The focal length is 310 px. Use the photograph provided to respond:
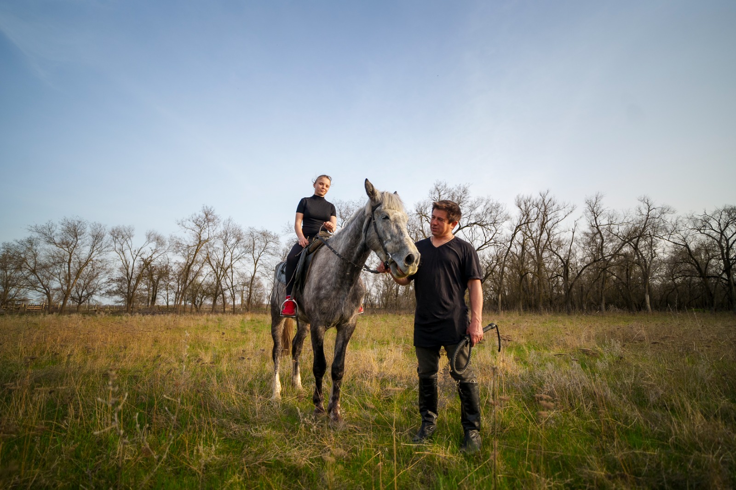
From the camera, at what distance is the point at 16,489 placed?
7.32ft

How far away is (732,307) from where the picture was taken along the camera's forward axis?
2775cm

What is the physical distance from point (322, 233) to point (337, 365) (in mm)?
2153

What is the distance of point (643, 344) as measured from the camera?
7.82 m

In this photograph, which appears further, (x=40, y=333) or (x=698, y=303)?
(x=698, y=303)

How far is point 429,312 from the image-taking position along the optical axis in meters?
3.22

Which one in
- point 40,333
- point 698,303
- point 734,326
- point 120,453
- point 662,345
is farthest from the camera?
point 698,303

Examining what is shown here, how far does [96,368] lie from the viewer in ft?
18.0

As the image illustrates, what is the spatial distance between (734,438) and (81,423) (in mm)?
6260

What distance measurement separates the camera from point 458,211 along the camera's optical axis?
3.44 meters

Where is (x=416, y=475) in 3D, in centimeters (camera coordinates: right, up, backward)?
(41, -191, -256)

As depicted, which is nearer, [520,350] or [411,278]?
[411,278]

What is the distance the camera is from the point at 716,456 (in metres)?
2.43

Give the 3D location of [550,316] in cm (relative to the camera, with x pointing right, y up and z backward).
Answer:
(1324, -518, -2236)

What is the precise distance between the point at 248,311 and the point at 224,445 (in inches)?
1451

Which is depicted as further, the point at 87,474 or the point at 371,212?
the point at 371,212

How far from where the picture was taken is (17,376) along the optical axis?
189 inches

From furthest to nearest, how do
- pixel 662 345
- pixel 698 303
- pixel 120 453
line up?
pixel 698 303
pixel 662 345
pixel 120 453

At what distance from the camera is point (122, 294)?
152 ft

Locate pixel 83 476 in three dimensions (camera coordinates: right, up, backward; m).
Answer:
(-2.27, -1.86, -2.47)

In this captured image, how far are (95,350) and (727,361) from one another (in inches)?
495

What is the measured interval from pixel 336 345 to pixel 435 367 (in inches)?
54.0

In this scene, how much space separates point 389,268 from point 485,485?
200cm
